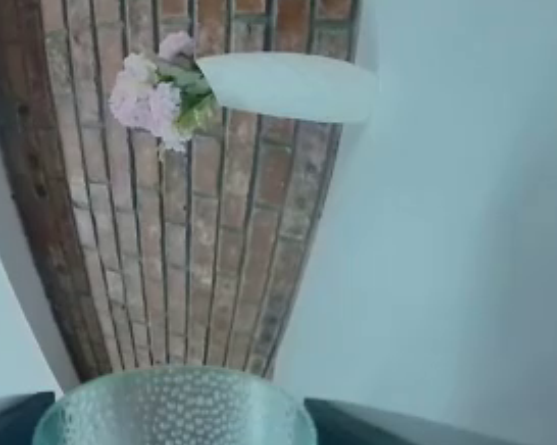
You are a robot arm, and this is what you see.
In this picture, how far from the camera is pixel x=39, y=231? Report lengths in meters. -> 0.642 meters
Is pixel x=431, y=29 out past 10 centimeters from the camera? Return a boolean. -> true
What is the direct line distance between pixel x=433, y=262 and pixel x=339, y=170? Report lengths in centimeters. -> 30.5 centimeters
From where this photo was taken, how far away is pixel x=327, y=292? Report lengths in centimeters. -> 43.5 centimeters
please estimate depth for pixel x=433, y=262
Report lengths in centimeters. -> 19.6 centimeters
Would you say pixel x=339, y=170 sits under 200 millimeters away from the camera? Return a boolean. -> false
